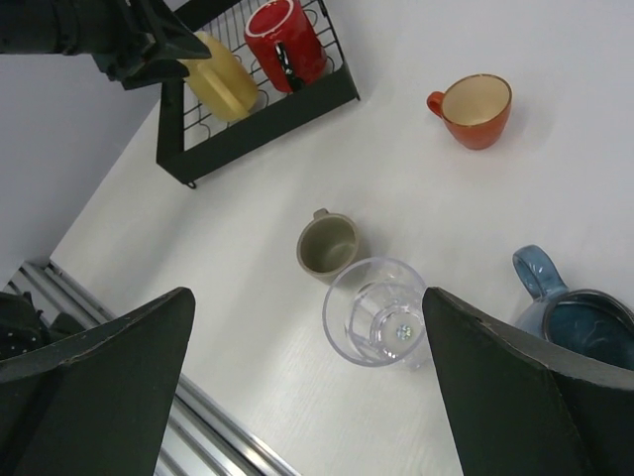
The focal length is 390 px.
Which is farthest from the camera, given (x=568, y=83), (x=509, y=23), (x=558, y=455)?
(x=509, y=23)

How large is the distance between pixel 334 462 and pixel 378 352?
0.338ft

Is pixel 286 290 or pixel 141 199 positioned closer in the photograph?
pixel 286 290

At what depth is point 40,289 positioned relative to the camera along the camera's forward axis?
649mm

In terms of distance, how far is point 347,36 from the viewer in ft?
1.909

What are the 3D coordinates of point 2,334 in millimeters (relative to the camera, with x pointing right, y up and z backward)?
(-338, -100, -413)

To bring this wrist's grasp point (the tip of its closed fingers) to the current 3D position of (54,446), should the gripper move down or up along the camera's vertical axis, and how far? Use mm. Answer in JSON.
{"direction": "down", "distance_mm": 17}

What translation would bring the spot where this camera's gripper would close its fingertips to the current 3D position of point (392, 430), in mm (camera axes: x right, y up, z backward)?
(69, -142, -180)

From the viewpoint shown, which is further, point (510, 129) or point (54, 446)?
point (510, 129)

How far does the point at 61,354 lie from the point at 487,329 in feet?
0.330

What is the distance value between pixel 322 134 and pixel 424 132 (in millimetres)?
137

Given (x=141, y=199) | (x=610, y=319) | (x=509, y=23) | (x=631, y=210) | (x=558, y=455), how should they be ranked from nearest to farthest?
(x=558, y=455), (x=610, y=319), (x=631, y=210), (x=509, y=23), (x=141, y=199)

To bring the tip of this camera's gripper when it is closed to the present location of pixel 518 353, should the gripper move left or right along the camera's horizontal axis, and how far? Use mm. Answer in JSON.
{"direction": "right", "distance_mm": 48}

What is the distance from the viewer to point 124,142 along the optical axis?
2.575 feet

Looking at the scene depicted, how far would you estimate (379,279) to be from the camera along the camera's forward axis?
32.9 cm

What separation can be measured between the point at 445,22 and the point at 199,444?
58.7 cm

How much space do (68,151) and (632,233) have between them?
835mm

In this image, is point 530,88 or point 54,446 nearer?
point 54,446

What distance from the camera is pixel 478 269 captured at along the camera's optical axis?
0.354 m

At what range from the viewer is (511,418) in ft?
0.277

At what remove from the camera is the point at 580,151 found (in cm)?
35.9

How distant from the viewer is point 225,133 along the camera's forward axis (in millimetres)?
496

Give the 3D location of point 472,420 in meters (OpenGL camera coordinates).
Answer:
(0.042, -0.049, -0.105)

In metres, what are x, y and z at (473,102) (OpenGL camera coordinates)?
(0.161, 0.143, -0.398)

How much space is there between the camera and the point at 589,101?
1.232 ft

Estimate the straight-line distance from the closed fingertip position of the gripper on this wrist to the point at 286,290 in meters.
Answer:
0.291

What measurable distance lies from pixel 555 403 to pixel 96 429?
0.093 m
